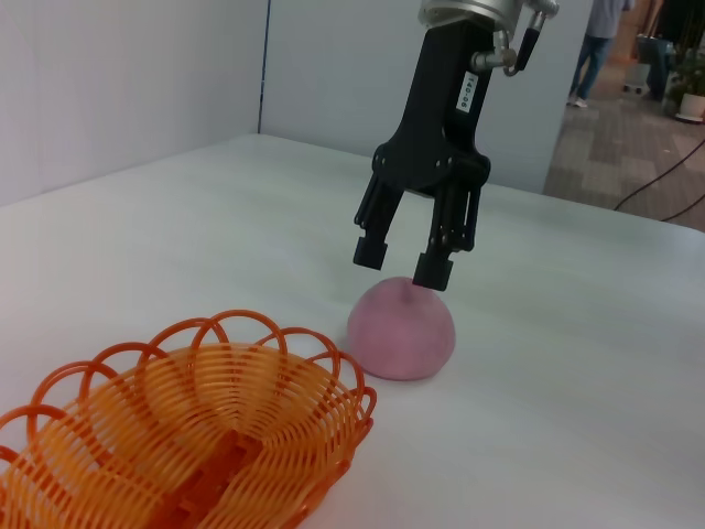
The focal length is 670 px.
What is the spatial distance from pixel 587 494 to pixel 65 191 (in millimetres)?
463

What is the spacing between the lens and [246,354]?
1.021ft

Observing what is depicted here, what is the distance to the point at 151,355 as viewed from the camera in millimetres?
291

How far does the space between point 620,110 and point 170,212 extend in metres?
4.14

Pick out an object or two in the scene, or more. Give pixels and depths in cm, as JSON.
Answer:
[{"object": "wall", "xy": [111, 77], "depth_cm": 58.2}, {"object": "basket", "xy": [329, 381], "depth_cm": 30.2}]

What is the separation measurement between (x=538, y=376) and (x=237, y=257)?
226mm

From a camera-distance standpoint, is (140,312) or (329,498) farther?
(140,312)

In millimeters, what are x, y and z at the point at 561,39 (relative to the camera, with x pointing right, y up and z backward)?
(228, 241, -715)

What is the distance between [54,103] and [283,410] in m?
0.36

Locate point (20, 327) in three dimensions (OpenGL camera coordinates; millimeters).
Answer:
(-175, -33, -366)

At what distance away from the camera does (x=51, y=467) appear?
23.6cm

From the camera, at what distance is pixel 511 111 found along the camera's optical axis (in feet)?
2.48

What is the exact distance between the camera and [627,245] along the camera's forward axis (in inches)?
25.08

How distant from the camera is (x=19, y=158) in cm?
51.6

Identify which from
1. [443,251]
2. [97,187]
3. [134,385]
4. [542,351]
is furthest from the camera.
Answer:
[97,187]

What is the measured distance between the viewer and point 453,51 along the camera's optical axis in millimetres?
331

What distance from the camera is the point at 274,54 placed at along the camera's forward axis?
2.650 feet

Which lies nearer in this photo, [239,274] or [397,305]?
[397,305]
